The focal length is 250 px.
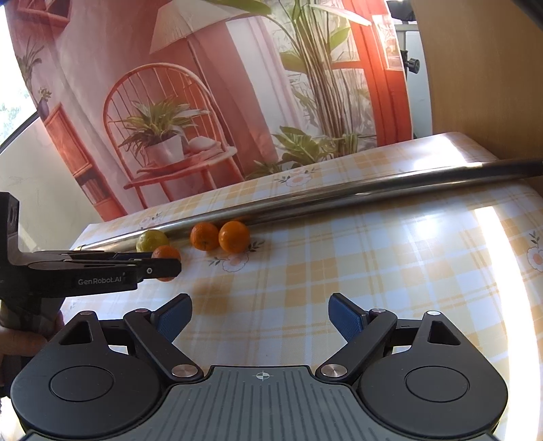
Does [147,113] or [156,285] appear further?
[147,113]

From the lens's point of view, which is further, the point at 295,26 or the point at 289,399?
the point at 295,26

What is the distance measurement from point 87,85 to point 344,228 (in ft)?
2.861

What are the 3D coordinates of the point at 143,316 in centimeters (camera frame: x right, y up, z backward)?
(-4.5, -3.0, -8.7)

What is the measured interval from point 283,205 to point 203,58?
50.5cm

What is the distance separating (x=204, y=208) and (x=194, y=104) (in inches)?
15.45

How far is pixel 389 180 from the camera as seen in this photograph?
25.1cm

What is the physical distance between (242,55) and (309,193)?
464mm

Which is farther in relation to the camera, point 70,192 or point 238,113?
point 70,192

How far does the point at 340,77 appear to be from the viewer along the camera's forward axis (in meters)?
0.494

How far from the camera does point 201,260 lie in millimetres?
301

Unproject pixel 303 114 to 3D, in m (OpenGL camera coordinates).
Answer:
(0.110, 0.315, -0.592)

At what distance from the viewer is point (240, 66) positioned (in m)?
0.526

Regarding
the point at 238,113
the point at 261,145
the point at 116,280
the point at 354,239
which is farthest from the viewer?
the point at 261,145

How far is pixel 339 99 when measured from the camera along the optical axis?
21.15 inches

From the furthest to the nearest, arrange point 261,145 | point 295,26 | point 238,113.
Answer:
point 261,145, point 238,113, point 295,26

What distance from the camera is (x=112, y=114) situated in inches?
25.39

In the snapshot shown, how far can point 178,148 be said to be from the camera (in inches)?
28.24

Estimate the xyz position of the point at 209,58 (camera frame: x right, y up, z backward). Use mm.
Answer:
(-128, 452, -515)

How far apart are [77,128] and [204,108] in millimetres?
517

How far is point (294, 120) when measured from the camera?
60.9cm

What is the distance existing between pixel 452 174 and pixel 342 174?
15.8 centimetres

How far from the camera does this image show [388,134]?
1.826ft
